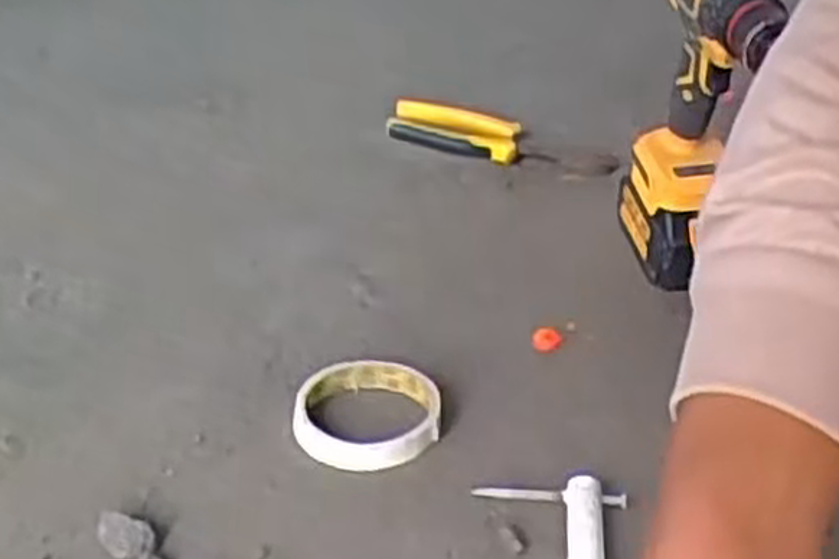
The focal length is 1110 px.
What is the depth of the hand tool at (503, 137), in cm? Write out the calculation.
Edge pixels: (390, 116), (619, 166)
Real size across the view ≈ 21.4 cm
Size in the image = √((619 − 390)² + (166 − 116)²) = 234 px
Distance from the camera = focal length × real size ÷ size in the image = 1110 × 21.4 ÷ 234 = 101.5 cm
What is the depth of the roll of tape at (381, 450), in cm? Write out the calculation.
Edge pixels: (292, 415), (441, 415)
Real size across the view ≈ 9.6 cm
Size in the image = 441 − 292 = 149 px
Distance from the camera = focal length × real size ÷ size in the image = 1110 × 9.6 ÷ 149 = 71.5 cm
